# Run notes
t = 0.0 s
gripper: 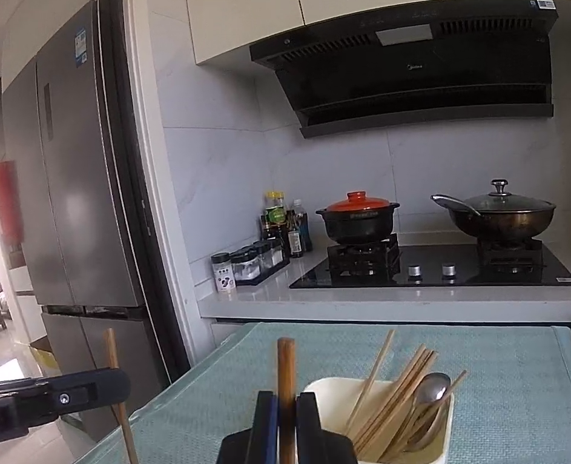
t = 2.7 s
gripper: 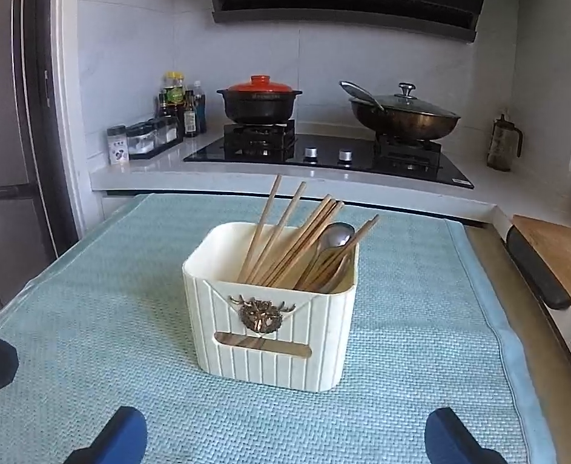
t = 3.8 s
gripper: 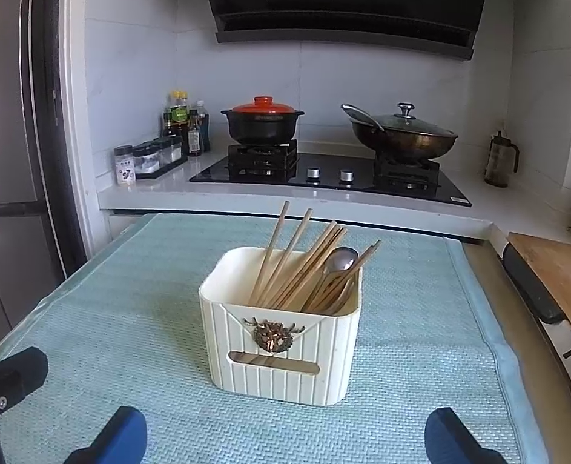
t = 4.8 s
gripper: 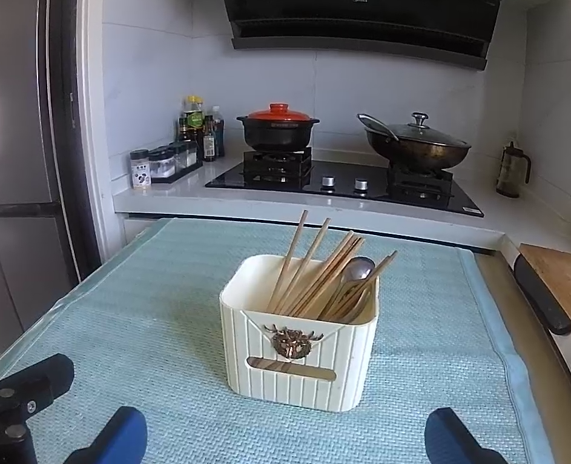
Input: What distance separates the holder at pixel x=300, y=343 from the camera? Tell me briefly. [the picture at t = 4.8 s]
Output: Roughly 35cm.
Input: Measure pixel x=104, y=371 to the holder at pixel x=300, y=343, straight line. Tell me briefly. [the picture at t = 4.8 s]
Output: It's about 28cm.
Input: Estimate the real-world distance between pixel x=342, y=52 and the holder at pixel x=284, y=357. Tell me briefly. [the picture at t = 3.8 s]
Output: 119cm
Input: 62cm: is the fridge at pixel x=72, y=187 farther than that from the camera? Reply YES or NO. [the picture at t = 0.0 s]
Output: YES
